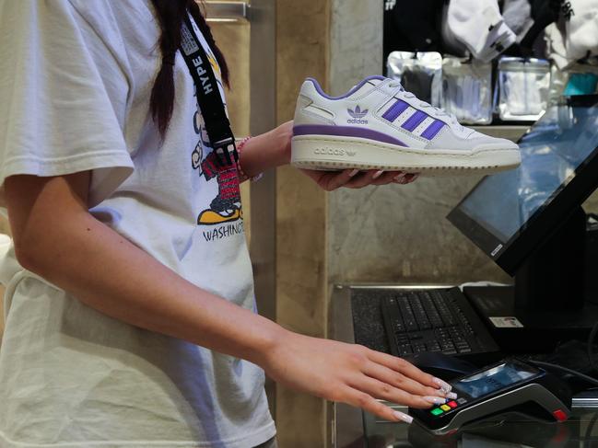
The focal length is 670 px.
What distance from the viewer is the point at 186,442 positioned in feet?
2.20

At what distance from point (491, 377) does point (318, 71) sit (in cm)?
122

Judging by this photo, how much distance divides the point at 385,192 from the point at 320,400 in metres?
0.81

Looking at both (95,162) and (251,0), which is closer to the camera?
(95,162)

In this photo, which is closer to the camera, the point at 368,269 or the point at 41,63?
the point at 41,63

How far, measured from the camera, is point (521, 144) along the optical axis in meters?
1.37

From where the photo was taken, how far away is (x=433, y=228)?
163 cm

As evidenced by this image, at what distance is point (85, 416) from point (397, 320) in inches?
27.3

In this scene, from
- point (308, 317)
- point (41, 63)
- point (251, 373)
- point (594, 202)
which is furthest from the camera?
point (308, 317)

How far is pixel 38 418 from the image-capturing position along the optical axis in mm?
626

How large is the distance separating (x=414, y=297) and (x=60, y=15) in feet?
3.16

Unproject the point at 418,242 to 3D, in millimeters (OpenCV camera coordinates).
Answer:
(292, 45, 1636)

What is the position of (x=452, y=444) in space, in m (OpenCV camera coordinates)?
(0.17, 0.25, 0.76)

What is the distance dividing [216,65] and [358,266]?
95 centimetres

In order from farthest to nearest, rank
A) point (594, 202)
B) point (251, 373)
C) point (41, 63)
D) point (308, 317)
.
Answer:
1. point (308, 317)
2. point (594, 202)
3. point (251, 373)
4. point (41, 63)

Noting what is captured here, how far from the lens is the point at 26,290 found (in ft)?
2.22

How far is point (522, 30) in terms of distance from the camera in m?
1.88

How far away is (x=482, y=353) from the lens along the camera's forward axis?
102 centimetres

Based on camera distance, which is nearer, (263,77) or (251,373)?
(251,373)

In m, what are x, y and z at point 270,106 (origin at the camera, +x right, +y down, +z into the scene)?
(-0.09, -0.36, 2.03)

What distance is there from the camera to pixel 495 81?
187 cm

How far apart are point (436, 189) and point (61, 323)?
1139mm

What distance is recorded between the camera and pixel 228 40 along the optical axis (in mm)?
2168
